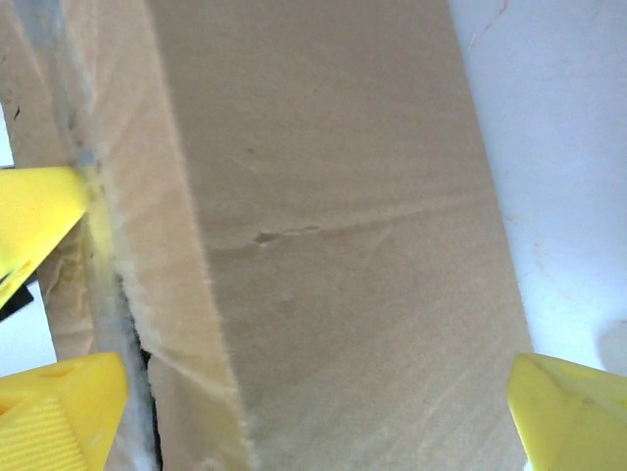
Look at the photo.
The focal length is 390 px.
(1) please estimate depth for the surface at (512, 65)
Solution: Around 6.9 inches
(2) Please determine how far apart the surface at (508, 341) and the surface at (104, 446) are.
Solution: Around 6.1 inches
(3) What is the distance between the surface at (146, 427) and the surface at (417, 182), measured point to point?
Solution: Around 4.5 inches
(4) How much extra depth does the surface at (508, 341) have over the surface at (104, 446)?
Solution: Around 3.1 inches
